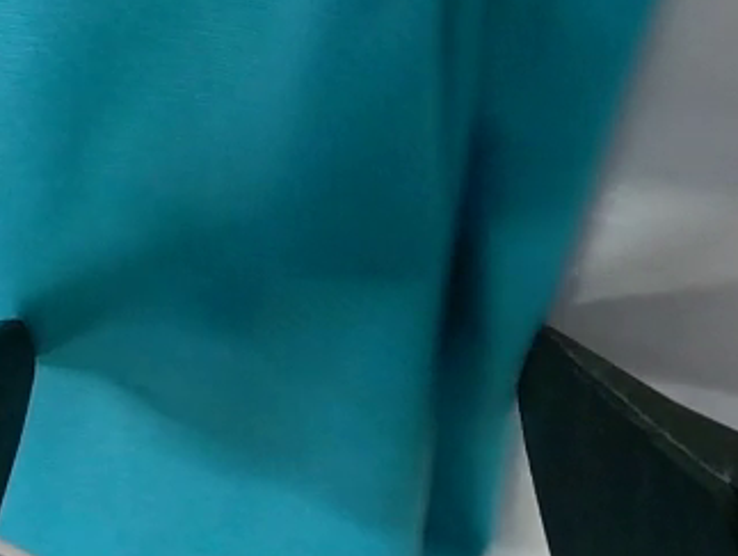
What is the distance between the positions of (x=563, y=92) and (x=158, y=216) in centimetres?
6.0

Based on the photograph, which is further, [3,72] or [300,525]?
[300,525]

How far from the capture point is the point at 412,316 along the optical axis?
129 millimetres

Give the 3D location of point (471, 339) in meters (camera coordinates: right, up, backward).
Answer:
(0.016, -0.010, -0.143)

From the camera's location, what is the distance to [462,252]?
0.13m

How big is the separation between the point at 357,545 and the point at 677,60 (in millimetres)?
98

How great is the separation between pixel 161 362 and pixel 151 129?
0.150 feet

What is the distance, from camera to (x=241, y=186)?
0.12 meters

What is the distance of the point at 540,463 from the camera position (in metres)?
0.14

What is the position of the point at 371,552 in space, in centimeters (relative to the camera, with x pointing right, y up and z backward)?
(0.0, -4.8, -16.1)

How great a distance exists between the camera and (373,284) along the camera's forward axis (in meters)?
0.13

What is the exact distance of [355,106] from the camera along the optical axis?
0.11m

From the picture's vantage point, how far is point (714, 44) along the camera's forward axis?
0.353 feet

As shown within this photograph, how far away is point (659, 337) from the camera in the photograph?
141 mm

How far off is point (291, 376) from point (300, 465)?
0.02 m

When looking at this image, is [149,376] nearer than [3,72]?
No

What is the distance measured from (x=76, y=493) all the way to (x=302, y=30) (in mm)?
118

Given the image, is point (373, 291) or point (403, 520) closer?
point (373, 291)

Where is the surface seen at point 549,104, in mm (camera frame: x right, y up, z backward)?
(23, 22, -116)

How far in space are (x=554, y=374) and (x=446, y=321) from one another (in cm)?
1.8

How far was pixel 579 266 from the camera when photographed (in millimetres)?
138
